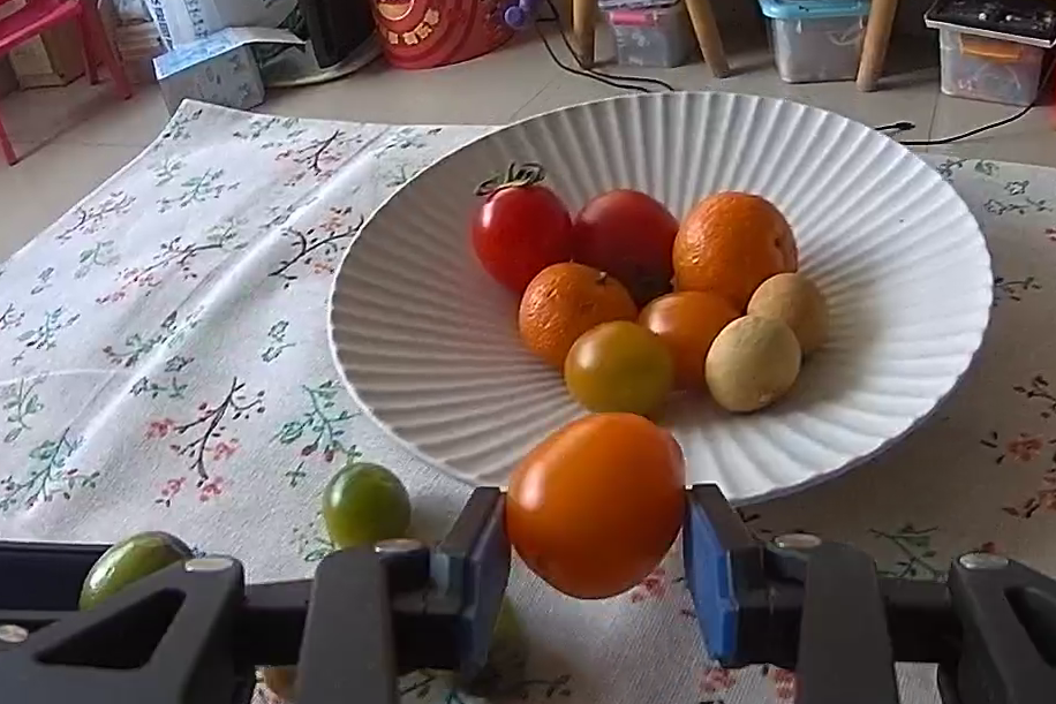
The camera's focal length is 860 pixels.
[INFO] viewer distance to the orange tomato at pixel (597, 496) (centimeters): 13.7
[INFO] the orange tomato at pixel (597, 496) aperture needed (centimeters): 3.3
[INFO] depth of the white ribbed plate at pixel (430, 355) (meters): 0.263
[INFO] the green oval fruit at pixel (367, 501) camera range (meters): 0.231
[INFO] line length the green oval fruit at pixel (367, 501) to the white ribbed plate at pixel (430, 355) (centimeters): 5.3
